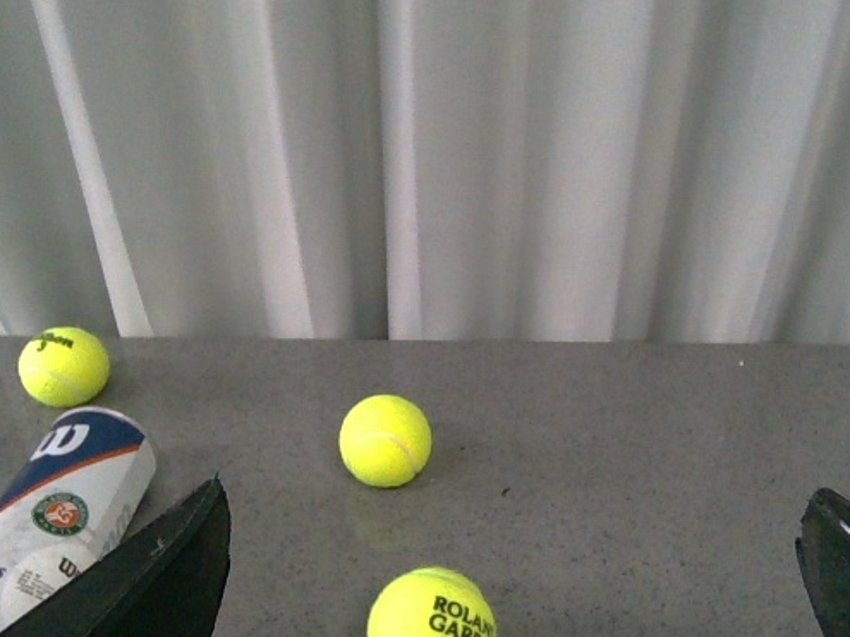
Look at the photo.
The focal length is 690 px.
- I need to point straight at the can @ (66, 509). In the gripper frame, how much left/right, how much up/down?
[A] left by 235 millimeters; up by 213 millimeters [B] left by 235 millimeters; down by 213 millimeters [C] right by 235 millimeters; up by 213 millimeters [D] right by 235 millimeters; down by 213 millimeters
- [B] left by 235 millimeters; down by 213 millimeters
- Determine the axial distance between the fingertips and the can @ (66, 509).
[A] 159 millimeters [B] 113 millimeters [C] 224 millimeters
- [C] 224 millimeters
